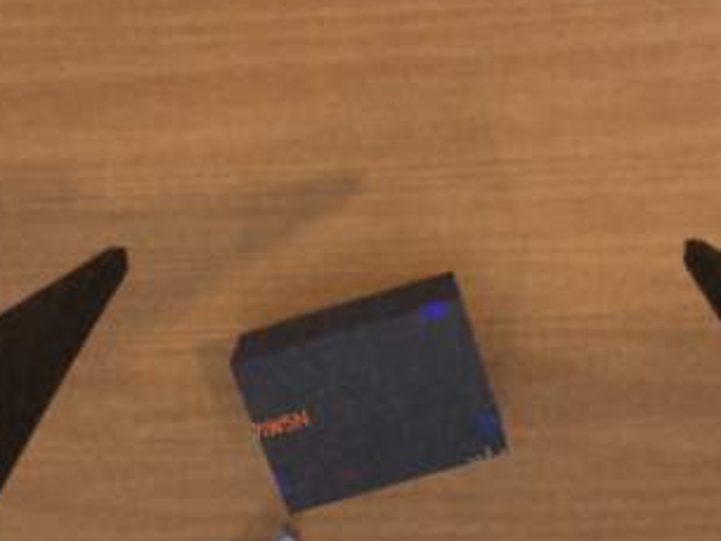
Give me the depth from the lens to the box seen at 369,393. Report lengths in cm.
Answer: approx. 27.4 cm
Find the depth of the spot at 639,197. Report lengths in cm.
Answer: approx. 27.1 cm
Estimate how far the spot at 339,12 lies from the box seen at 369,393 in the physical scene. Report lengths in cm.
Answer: approx. 11.5 cm
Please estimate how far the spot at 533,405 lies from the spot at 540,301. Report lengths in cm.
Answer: approx. 3.7 cm
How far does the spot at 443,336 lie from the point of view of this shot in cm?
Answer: approx. 26.7 cm
